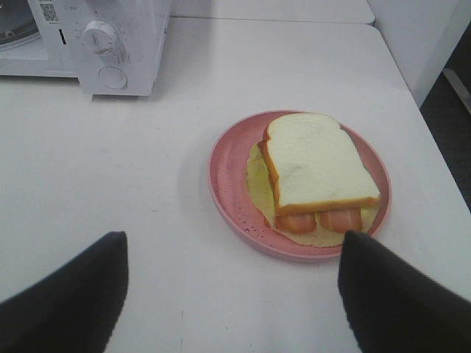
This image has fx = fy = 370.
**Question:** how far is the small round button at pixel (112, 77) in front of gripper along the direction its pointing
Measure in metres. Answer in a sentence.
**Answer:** Along where the gripper points, the separation between its tips and the small round button at pixel (112, 77) is 0.399 m.

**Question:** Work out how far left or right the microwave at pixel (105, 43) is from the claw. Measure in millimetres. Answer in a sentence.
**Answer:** The side-to-side move that centers the gripper on the microwave at pixel (105, 43) is 144 mm to the left.

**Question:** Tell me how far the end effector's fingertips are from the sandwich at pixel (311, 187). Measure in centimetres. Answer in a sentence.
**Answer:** The separation between the fingertips and the sandwich at pixel (311, 187) measures 27.0 cm.

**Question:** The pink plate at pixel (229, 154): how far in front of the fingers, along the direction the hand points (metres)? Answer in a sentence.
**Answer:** Ignoring sideways offset, the pink plate at pixel (229, 154) is ahead of the fingertips along the gripper's axis by 0.327 m.

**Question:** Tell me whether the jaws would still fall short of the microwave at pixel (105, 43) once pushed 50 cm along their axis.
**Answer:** No.

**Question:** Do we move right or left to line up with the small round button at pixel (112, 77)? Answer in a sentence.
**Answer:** From the hand's current position, the small round button at pixel (112, 77) is to the left.

